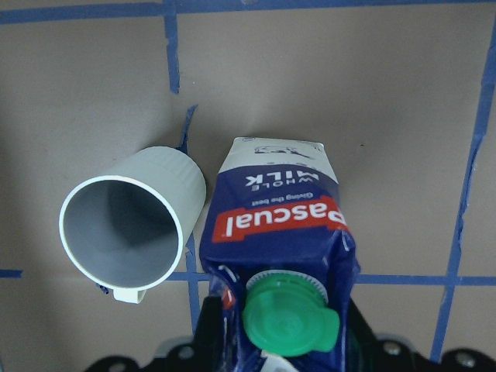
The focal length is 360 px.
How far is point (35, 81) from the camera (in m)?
0.298
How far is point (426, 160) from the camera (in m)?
0.298
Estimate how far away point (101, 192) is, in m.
0.267
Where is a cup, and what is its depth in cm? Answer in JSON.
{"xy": [128, 220], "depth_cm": 30.5}
